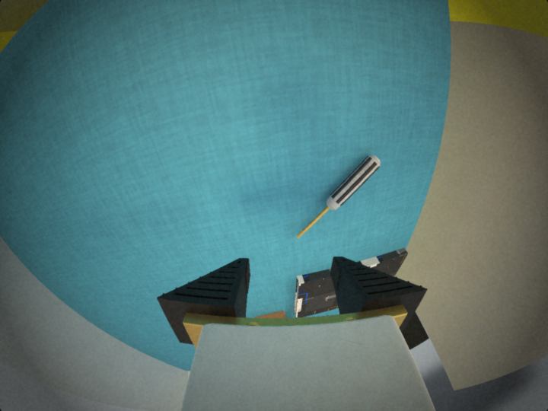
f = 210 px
Centering the tool tip on the screwdriver calls for a sideways translation of 0.065 metres to the right.
Along where the gripper points, the separation between its tips and the book is 0.149 metres.
For the TCP to aim directly at the book, the required in-plane correction is 0.068 metres to the right and 0.163 metres down.
Pointing the TCP at the screwdriver means moving it in the image up.
Centering the claw on the spot at pixel column 164, row 274 means moving it 0.160 metres to the left and 0.110 metres down.
The lateral and vertical move bringing the gripper in line with the spot at pixel column 96, row 299 is 0.348 metres to the left and 0.196 metres down.
From the current fingertip position, the spot at pixel column 144, row 274 is reached by moving 0.191 metres to the left, 0.110 metres down and 0.103 metres forward.
